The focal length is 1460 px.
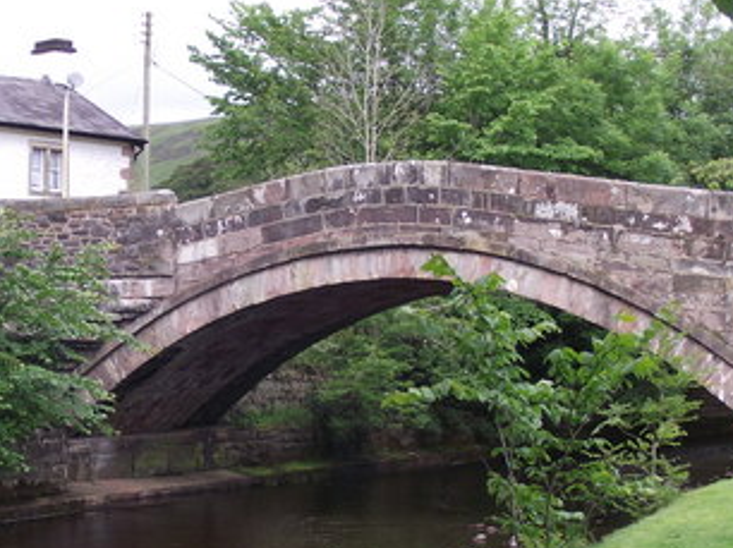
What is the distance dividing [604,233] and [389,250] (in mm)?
2043

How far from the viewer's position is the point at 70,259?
1487 cm

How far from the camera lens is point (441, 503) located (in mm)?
15514

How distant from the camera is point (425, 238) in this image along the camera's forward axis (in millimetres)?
13256

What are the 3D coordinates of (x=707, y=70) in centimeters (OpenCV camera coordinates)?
(711, -424, 3125)

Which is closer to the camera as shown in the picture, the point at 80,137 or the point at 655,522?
the point at 655,522

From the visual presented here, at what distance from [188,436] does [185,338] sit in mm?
3119

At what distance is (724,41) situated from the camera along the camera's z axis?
1250 inches

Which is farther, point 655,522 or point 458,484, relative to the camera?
point 458,484

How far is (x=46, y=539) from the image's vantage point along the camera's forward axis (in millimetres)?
12412

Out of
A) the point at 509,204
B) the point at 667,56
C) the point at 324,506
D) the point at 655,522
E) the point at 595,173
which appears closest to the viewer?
the point at 655,522

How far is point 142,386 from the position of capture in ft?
51.8

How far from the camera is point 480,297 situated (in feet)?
22.6

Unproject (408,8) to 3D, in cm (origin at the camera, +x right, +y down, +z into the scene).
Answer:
(74, -476, 2645)

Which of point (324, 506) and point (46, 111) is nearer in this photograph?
point (324, 506)

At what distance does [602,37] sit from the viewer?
1031 inches

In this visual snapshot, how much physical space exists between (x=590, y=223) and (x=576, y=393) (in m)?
5.59

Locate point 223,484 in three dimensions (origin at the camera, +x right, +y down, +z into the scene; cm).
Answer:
(-165, 244, 1676)

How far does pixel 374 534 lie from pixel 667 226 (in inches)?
145

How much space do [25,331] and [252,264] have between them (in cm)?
228

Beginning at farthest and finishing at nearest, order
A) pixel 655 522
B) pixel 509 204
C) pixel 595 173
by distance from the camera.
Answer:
pixel 595 173, pixel 509 204, pixel 655 522

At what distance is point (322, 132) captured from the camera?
2519 cm

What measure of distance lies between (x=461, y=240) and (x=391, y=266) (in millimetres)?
744
